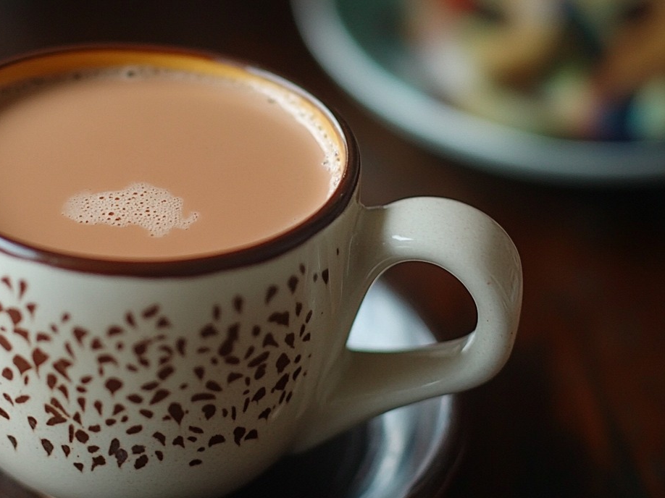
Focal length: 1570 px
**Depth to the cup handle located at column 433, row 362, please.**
I'd say 31.6 cm.

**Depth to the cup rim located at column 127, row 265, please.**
I'd say 27.1 cm.

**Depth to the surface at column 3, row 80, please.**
I'd say 33.1 cm.

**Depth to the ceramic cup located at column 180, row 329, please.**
I'd say 27.8 cm.

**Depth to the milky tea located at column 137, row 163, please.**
I'd say 31.3 cm.

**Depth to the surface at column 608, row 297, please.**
I'd say 41.1 cm.

